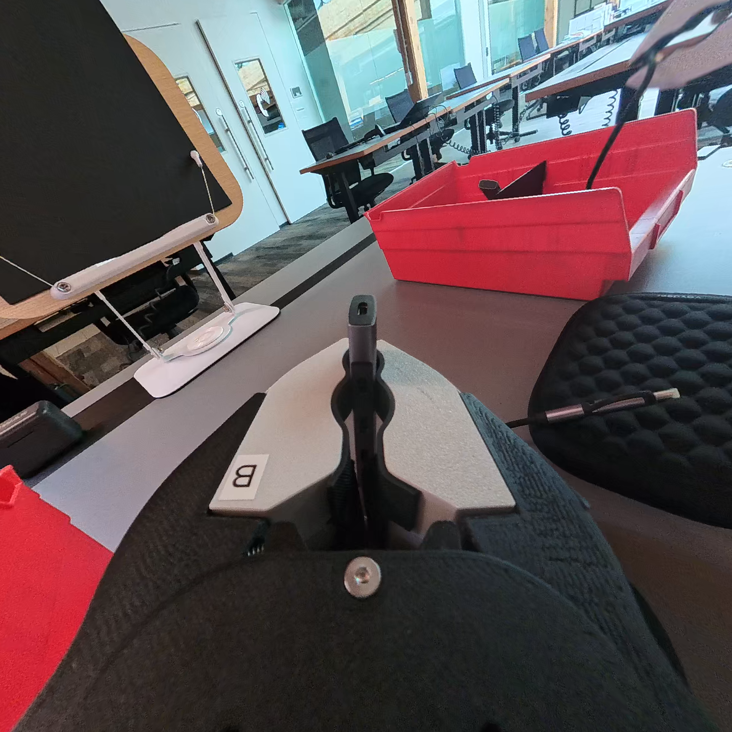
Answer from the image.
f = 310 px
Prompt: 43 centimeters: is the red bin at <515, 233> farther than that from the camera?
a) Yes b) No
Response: b

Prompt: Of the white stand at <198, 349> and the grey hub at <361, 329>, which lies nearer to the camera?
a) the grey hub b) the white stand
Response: a

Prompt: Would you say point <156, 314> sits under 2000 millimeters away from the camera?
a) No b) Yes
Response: b

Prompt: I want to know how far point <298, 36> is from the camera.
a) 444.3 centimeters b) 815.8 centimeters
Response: a

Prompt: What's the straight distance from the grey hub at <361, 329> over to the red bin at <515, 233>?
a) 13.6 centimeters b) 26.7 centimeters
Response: b

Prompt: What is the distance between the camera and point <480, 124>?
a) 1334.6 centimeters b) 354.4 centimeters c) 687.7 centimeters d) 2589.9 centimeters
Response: b

